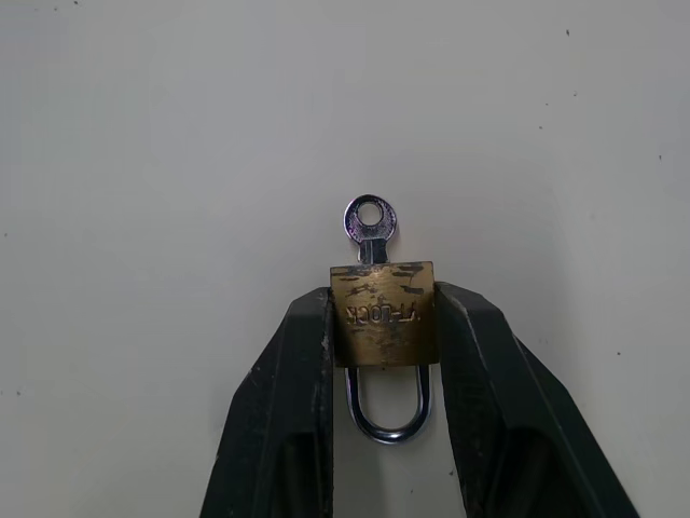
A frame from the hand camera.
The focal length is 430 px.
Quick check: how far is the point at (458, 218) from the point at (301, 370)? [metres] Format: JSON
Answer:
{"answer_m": 0.066}
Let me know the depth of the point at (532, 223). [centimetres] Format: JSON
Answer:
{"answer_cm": 11.5}
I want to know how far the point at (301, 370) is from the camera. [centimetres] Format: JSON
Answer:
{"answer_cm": 6.9}
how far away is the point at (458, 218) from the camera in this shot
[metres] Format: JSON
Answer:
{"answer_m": 0.115}
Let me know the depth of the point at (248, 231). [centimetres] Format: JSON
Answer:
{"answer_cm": 11.3}
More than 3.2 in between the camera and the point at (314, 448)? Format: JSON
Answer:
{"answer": false}
